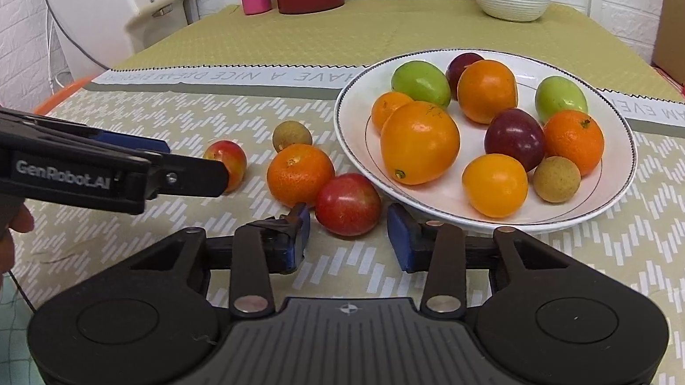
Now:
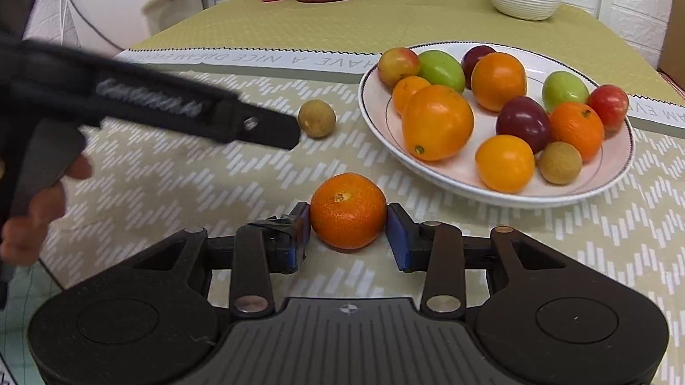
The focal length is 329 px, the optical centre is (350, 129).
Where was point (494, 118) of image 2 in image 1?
[483, 131]
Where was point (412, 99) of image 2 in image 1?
[393, 117]
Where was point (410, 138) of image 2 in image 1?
[390, 161]
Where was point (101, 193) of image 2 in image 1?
[79, 223]
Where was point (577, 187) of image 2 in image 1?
[576, 205]
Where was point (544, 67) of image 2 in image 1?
[535, 72]
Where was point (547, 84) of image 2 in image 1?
[540, 90]
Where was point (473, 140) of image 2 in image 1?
[460, 158]
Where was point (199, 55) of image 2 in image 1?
[178, 74]
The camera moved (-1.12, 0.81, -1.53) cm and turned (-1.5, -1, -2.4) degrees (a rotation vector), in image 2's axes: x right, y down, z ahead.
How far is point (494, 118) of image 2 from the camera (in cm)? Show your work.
In image 1: (483, 131)
Lens distortion: too large to triangulate
Depth by eye: about 22.9 cm
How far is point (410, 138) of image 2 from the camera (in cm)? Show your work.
In image 1: (390, 161)
Lens distortion: small
Corrected for the turn = (390, 161) rotated by (1.5, 1, 2.4) degrees = (395, 154)
Disparity in y = 154 - 138 = 16 px
Pixels from centre = 154 - 129 = 25 px
Depth = (focal length * move down - pixels from centre * move ahead) / disparity = (329 * 0.81 - 25 * (-1.53)) / 16 = (266.49 - (-38.25)) / 16 = 304.74 / 16 = 19.0 cm
